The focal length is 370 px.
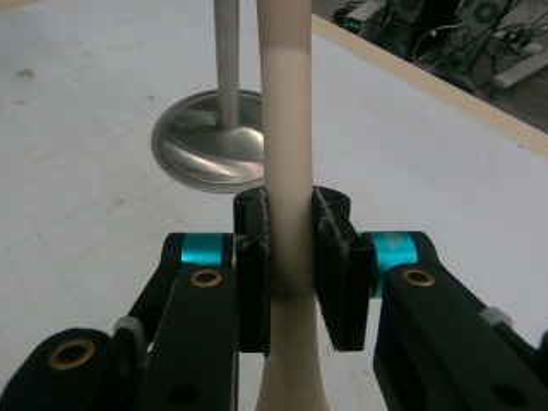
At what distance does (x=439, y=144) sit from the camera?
1.225 feet

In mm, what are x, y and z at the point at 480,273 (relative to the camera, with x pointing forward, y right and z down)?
(286, 153, 50)

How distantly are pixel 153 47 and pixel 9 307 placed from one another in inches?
13.62

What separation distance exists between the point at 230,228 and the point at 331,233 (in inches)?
8.48

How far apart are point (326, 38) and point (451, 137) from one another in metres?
0.22

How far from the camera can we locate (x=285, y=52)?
94 millimetres

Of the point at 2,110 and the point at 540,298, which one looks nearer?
the point at 540,298

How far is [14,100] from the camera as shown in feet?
1.24

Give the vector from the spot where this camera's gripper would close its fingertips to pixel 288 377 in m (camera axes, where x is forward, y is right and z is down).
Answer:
(-0.012, 0.002, 0.040)

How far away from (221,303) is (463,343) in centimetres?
3.6

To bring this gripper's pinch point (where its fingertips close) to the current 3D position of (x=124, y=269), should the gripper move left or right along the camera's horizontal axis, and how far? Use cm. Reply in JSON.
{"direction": "left", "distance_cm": 11.1}

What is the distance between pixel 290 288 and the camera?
0.10 m

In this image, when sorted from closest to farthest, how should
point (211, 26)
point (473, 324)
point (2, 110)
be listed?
point (473, 324), point (2, 110), point (211, 26)

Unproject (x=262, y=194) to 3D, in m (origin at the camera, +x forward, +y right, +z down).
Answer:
(0.103, -0.003, -0.003)

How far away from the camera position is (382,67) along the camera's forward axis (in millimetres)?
459

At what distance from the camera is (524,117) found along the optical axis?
1464 millimetres

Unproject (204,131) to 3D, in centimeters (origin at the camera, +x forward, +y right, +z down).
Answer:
(35.3, -6.7, -7.1)

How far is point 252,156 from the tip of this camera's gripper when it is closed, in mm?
228

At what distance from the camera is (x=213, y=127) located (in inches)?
14.04

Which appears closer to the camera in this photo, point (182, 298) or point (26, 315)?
point (182, 298)

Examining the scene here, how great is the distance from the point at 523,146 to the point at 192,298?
416 mm

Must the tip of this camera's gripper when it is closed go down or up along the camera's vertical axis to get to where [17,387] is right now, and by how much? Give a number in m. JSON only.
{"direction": "down", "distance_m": 0.017}

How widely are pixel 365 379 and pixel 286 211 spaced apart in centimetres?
17.8

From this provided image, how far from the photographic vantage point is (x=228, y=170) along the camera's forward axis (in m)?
0.32

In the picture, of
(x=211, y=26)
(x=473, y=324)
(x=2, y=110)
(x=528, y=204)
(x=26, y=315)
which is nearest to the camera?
(x=473, y=324)

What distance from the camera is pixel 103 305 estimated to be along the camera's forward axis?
0.25 meters

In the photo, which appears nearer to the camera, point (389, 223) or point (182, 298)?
point (182, 298)
